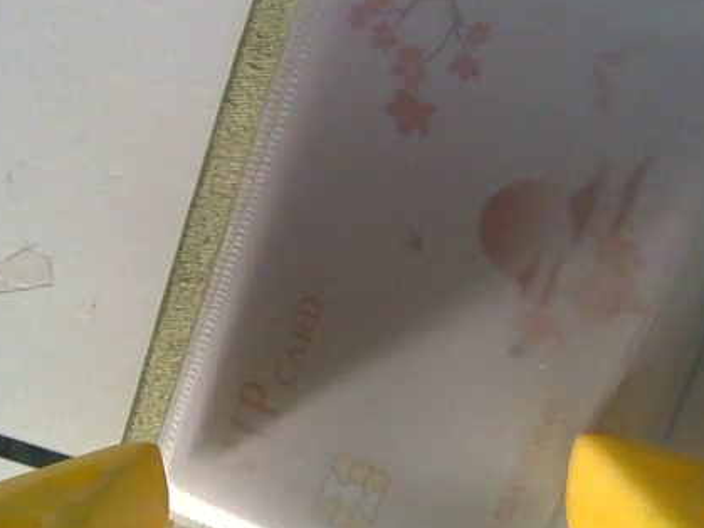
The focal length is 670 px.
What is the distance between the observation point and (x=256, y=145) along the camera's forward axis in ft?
0.302

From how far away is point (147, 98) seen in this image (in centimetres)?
10.1

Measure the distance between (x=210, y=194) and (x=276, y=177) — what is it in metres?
0.016

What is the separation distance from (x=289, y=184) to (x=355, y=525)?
0.160 ft

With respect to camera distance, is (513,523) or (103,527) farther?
(513,523)

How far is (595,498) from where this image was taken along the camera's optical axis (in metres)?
0.085

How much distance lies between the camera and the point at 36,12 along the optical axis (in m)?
0.101

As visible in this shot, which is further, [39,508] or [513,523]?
[513,523]

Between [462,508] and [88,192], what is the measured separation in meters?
0.074

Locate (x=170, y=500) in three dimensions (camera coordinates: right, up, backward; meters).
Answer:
(-0.026, -0.034, -0.098)

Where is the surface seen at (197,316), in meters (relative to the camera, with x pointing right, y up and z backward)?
(-0.023, -0.008, -0.099)

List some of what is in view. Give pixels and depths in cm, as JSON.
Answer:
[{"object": "flat yellow-green folding card holder", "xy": [217, 207], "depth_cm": 9.9}, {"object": "gold chip", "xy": [353, 493], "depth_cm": 9.5}]

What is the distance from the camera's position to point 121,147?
0.337ft

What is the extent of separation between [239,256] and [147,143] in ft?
0.084

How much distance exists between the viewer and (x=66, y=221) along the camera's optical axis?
0.106m

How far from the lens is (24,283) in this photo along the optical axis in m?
0.108

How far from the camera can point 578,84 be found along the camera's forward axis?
0.271 ft
